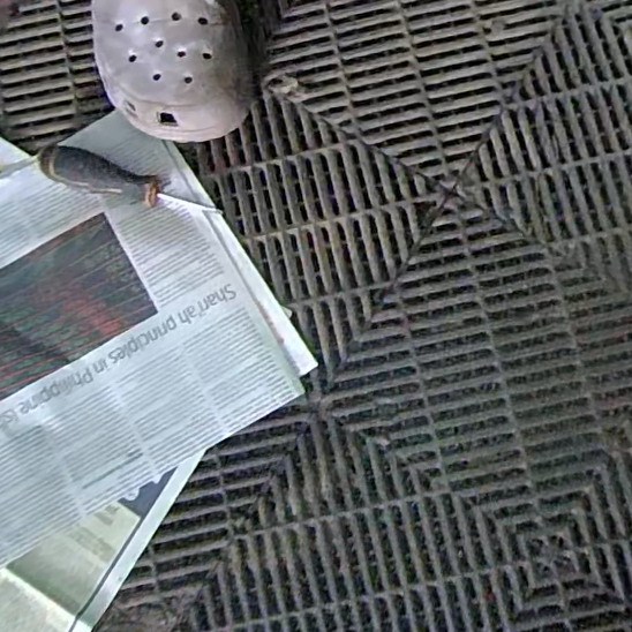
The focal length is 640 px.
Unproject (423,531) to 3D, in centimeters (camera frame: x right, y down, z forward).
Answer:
(7.9, 15.9, 47.2)

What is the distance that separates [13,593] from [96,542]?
0.067 metres

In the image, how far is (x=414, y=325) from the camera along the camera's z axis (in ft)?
1.643

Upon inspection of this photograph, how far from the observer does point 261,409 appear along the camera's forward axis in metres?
0.488

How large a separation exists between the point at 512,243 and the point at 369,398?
0.168 metres

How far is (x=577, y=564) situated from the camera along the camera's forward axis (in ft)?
1.523

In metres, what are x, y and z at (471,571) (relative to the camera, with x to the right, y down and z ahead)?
(0.112, 0.185, 0.464)

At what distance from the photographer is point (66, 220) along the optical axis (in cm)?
51.7

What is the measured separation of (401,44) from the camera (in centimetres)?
54.5

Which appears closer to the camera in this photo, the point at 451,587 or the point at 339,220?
the point at 451,587

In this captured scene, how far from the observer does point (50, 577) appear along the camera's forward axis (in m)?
0.467

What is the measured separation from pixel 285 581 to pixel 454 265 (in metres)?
0.273

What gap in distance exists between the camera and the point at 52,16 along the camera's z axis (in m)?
0.564

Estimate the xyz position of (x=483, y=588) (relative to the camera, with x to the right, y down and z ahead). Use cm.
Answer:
(12.1, 19.7, 46.2)

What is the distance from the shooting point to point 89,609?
46.0cm

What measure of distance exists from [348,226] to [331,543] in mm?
245

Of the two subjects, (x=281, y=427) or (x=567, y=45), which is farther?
(x=567, y=45)

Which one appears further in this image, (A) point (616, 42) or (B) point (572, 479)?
(A) point (616, 42)

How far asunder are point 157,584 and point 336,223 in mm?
307

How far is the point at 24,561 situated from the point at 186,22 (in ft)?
1.382

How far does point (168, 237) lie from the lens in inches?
20.16
